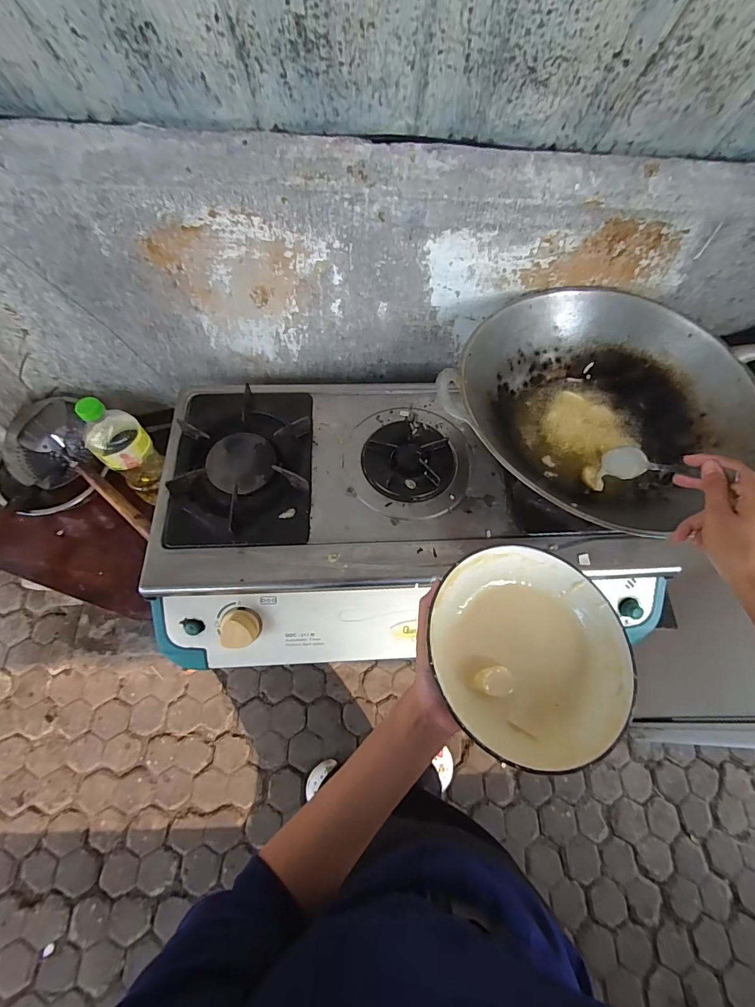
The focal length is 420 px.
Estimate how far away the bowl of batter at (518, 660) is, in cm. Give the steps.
Edge pixels: (530, 547), (531, 773)
Real size ~ 19.2 cm
Size in the image = sqrt((531 - 530)**2 + (773 - 547)**2) = 226 px
Distance = focal length * real size / size in the image = 420 * 19.2 / 226 = 35.7 cm
